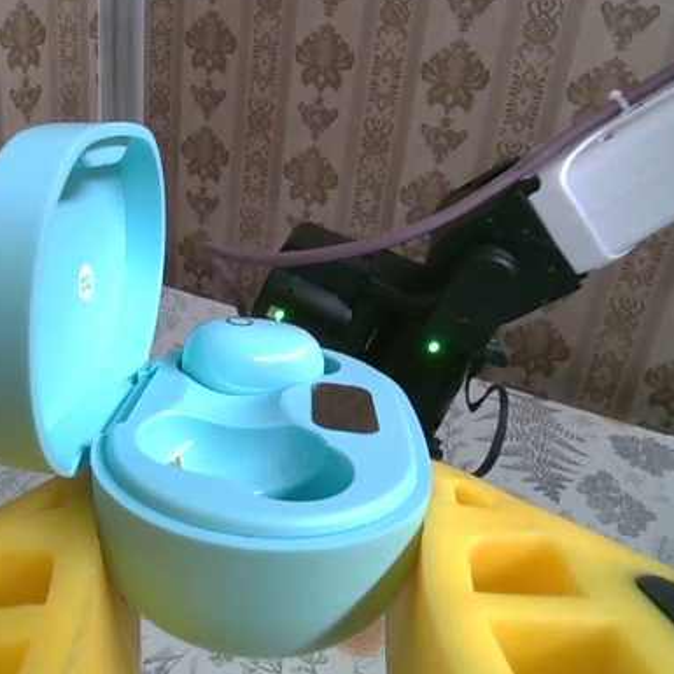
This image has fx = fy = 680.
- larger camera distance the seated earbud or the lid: The seated earbud
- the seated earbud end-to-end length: 2.1 centimetres
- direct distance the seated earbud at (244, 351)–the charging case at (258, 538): 3.3 centimetres
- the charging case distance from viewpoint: 6.8 centimetres
